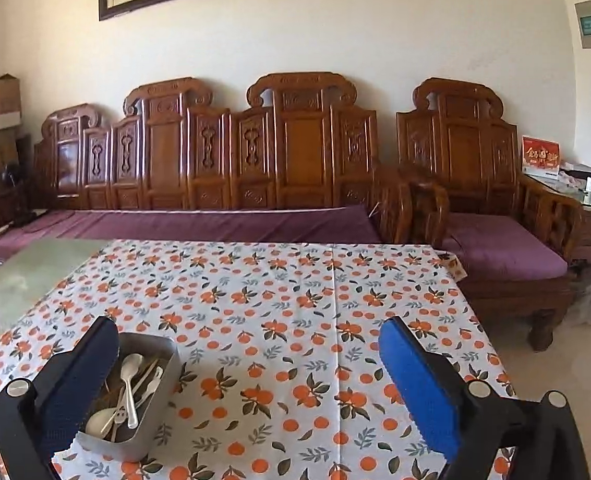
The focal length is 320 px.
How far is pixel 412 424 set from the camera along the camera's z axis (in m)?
0.375

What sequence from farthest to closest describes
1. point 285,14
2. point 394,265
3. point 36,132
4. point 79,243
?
1. point 36,132
2. point 285,14
3. point 79,243
4. point 394,265

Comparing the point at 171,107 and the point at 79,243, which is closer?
the point at 79,243

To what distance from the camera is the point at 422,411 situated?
8.5 centimetres

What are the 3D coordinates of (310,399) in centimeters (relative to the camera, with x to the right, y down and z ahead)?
(2.7, 23.1, 42.8)

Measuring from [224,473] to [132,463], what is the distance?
0.400 ft

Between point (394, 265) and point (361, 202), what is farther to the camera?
point (361, 202)

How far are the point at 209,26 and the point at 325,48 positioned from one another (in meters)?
0.599

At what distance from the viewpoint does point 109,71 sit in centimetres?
142.7

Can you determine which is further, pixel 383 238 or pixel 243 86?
pixel 243 86

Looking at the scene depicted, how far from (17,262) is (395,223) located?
4.202ft

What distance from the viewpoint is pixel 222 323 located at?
0.588 m

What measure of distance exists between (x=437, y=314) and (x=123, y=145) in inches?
65.93

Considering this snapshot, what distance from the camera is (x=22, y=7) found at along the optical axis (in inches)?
46.70

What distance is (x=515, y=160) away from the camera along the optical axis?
1.362 metres

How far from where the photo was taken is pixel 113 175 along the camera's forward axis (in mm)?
1561

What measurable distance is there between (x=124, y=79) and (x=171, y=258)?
4.205 feet

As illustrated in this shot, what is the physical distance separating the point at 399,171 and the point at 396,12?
829 mm

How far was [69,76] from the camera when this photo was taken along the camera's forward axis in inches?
56.42

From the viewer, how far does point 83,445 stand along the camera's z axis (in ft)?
0.963

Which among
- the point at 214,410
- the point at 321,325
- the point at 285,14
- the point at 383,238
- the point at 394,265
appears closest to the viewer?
the point at 214,410

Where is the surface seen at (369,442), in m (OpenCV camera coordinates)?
(0.106, 0.264, 0.355)

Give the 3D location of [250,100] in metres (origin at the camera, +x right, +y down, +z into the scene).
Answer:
(-0.204, -0.672, 1.437)
